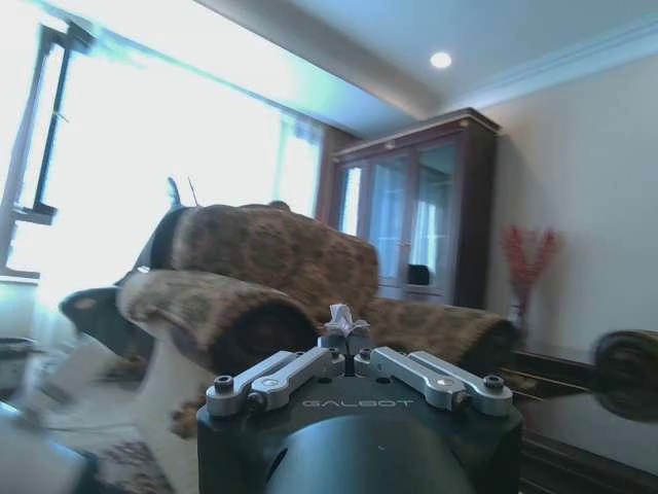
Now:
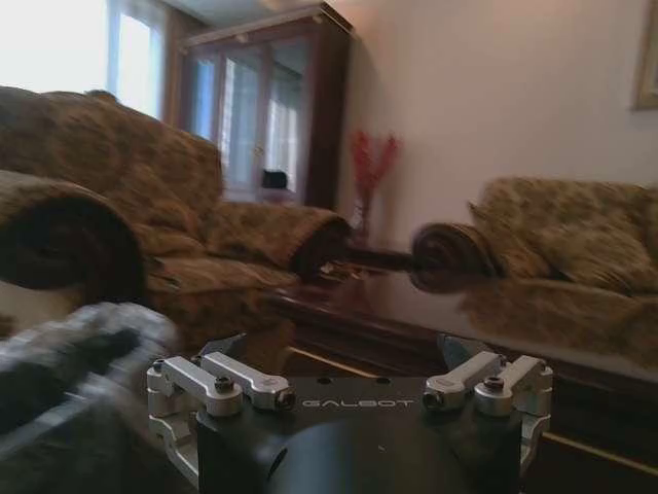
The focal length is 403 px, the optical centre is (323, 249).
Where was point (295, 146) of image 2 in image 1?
[442, 242]
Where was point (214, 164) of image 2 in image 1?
[371, 262]
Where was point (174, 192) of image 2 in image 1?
[336, 291]
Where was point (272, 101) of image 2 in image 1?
[418, 200]
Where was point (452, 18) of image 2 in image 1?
[615, 107]
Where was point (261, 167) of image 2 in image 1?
[407, 262]
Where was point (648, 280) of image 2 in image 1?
out of view
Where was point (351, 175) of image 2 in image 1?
[502, 271]
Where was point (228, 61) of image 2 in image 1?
[376, 166]
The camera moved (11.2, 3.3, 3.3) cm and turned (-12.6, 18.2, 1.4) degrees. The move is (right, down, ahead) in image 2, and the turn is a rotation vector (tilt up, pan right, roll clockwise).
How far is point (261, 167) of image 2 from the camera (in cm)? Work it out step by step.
Same point in image 1: (407, 262)
Lens distortion: small
Without the rotation = (407, 262) rotated by (12.6, -18.2, -1.4) degrees = (277, 172)
Parallax in x = 277 - 261 = 16 px
Pixels from centre = 277 - 323 = -46 px
Depth = (focal length · move right - pixels from centre · move ahead) / parallax = (403 · 11.2 - (-46) · 3.3) / 16 = (4513.6 - (-151.8)) / 16 = 4665.4 / 16 = 291.6 cm
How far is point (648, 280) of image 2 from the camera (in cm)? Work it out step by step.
Same point in image 1: out of view, so can't triangulate
Depth ≈ 161.6 cm
